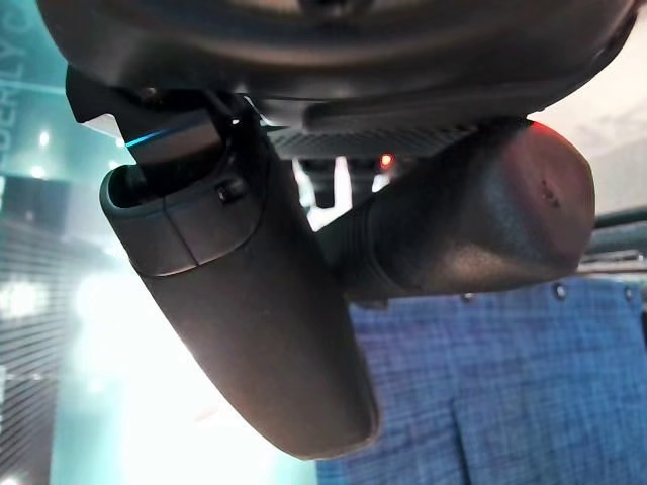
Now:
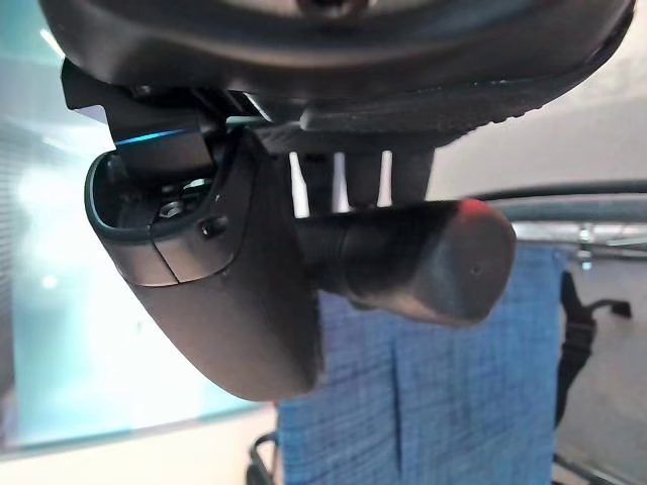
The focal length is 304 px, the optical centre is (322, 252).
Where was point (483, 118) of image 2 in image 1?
on the gripper
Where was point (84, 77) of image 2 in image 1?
on the gripper
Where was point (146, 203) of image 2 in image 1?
on the gripper
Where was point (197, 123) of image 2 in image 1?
on the gripper
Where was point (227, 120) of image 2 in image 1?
on the gripper
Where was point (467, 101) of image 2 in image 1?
on the gripper
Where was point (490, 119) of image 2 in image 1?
on the gripper
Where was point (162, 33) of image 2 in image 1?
on the gripper
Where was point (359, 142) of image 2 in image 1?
on the gripper
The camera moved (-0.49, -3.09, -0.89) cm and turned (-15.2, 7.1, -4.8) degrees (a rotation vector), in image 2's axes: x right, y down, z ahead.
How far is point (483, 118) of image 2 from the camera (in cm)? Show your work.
In image 1: it moves with the camera, so can't triangulate
Depth by eye ≈ 6.0 cm
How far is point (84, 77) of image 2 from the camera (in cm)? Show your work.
In image 1: it moves with the camera, so can't triangulate
Depth by eye ≈ 5.3 cm
